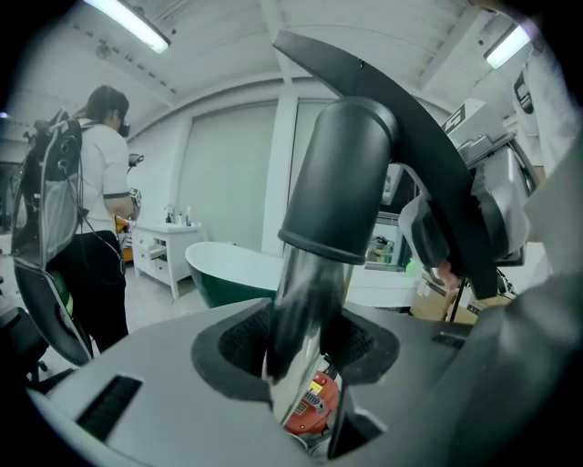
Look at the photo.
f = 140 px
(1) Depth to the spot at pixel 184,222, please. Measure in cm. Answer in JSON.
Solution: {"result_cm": 148}
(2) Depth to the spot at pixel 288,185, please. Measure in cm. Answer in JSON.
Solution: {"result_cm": 151}
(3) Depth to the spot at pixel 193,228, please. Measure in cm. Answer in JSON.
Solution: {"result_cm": 141}
